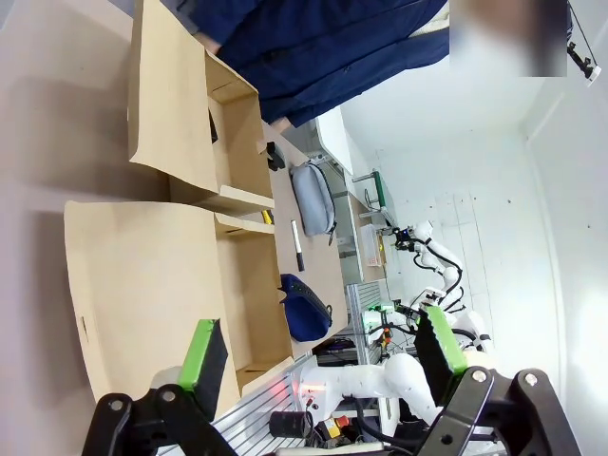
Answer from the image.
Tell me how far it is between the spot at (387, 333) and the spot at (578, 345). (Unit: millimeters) Approximately 1860 millimeters
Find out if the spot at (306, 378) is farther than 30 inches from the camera Yes
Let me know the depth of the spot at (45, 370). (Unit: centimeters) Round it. Approximately 25 centimeters
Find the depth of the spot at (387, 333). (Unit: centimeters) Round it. Approximately 263 centimeters
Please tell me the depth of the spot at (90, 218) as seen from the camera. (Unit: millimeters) Approximately 281 millimeters
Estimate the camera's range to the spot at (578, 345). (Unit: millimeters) Approximately 2293 millimeters
